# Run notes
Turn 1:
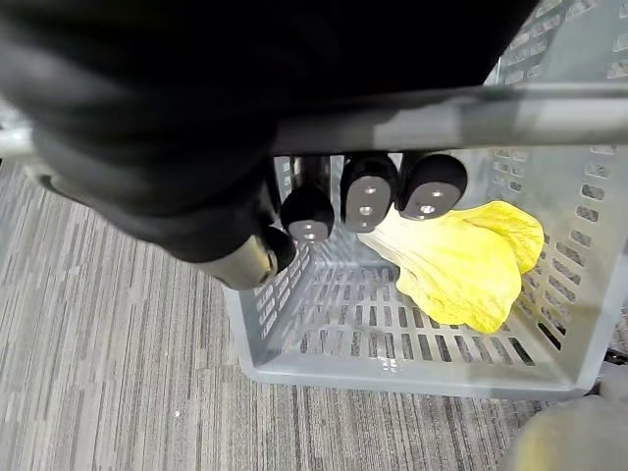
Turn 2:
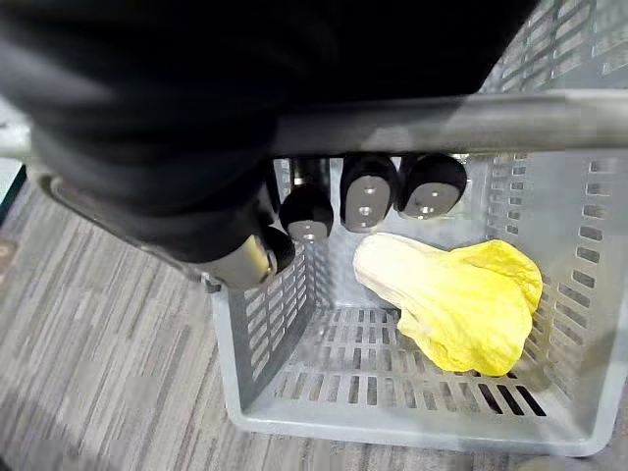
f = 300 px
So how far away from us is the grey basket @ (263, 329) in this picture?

approximately 25.4 cm

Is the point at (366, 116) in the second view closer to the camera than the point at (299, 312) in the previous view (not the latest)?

yes

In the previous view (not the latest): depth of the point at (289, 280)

approximately 32.1 cm

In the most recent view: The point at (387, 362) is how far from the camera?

approximately 27.9 cm

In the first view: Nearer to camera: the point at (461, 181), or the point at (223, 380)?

the point at (461, 181)

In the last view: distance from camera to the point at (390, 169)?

approximately 7.9 cm

